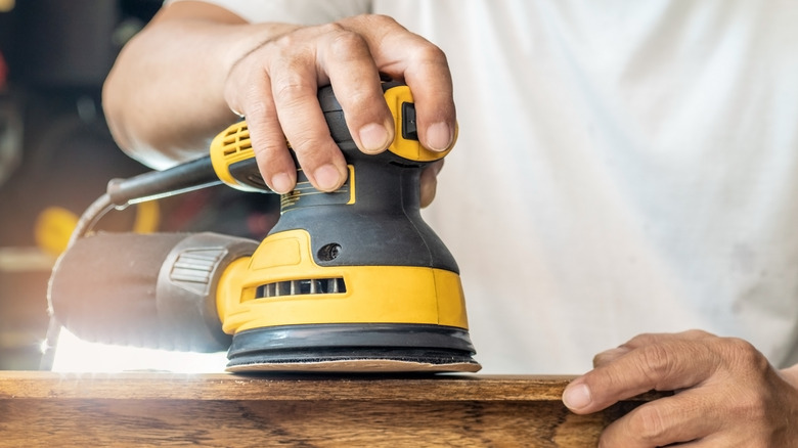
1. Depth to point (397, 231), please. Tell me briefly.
Estimated at 60.0 centimetres.
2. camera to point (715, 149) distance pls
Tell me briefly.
Somewhere near 87.3 centimetres.
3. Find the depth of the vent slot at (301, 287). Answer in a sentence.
That's 59.9 centimetres.
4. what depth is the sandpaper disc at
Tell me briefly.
Approximately 57.3 centimetres.
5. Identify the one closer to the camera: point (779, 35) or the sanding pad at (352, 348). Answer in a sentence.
The sanding pad at (352, 348) is nearer.
